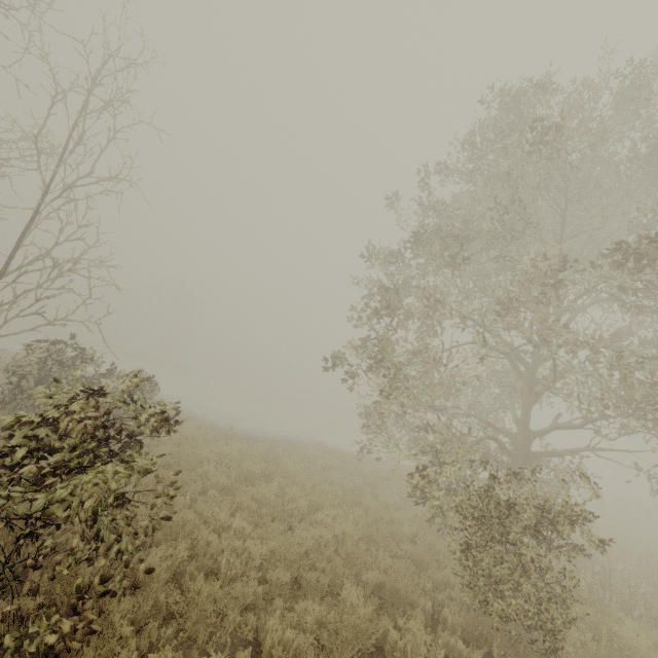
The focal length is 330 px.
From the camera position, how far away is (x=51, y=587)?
157 inches

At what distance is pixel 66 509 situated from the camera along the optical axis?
3.50m

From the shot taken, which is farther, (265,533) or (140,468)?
(265,533)

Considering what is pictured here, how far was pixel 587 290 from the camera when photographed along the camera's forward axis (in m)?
8.77

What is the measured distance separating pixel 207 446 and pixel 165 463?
2204 mm

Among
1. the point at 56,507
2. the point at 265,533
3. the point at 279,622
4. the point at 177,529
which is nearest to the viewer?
the point at 56,507

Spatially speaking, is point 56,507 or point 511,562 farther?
point 511,562

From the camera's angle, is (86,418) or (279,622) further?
(279,622)

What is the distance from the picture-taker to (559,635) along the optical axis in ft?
15.4

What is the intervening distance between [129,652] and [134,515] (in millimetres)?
1313

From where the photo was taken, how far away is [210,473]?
28.5 feet

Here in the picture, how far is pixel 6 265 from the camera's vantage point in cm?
759

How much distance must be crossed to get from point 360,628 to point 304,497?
4.68 meters

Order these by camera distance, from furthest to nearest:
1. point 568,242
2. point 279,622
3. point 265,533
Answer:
point 568,242 > point 265,533 > point 279,622

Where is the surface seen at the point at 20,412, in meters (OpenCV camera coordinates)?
(-3.94, 1.07, 4.19)

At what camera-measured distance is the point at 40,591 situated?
13.0 feet

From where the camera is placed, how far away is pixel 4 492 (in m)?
3.29

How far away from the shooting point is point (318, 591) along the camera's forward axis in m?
5.54

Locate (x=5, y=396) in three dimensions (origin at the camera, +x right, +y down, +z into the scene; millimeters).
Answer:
(-9636, 2007, 9805)

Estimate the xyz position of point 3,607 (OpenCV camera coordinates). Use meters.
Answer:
(-3.51, 3.00, 3.54)

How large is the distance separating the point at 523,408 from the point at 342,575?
308 inches
